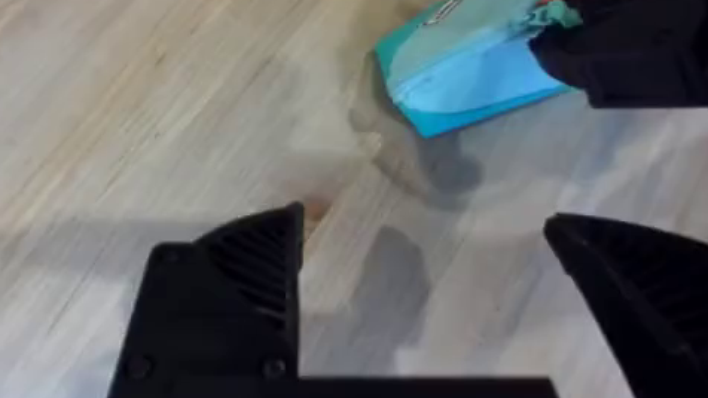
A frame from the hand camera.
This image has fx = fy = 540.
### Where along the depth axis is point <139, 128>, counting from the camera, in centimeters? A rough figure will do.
Roughly 33 cm from the viewpoint.

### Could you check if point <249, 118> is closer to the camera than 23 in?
yep

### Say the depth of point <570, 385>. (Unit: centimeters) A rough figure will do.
I'd say 40 cm.

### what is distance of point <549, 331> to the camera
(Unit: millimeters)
It's roughly 399 mm from the lens.

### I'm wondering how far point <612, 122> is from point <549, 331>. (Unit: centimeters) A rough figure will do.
Somewhere around 18 cm.

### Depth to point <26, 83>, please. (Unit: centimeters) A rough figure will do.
Looks like 31 cm.

